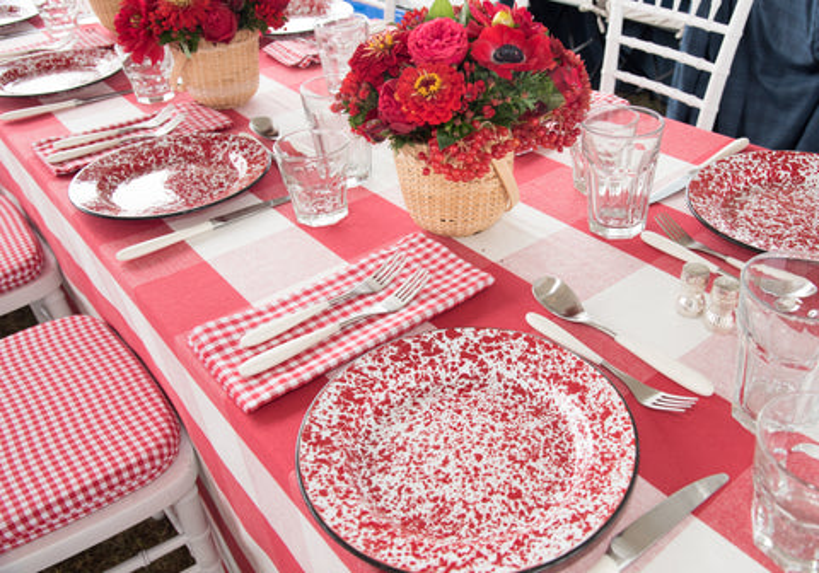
<question>How much distance separates the camera from the silver knife at pixel 195,231? Measure in centimetres.</question>
<answer>107.2 centimetres</answer>
<question>How much distance separates the camera from the water glass at pixel 620,167? Measure in centimetres.</question>
<answer>100.0 centimetres</answer>
<question>How much distance separates the camera from the white plate with red splatter pattern at pixel 169,176? Measure in centimetres.</question>
<answer>118.4 centimetres</answer>
<question>How much distance separates the camera from the silver spoon at pixel 647,353? Measure in centimetres.</question>
<answer>86.6 centimetres</answer>
<question>How much distance separates the camera from the folded napkin at pixel 348,340? Measure in centimetres.</question>
<answer>90.4 centimetres</answer>
<question>How much distance separates the camera from the silver fork at pixel 335,328? Measure in centimetres.</question>
<answer>90.7 centimetres</answer>
<question>If I'm looking through this camera, how far away is the surface at 475,244? Measure in centimetres.</question>
<answer>103.9 centimetres</answer>
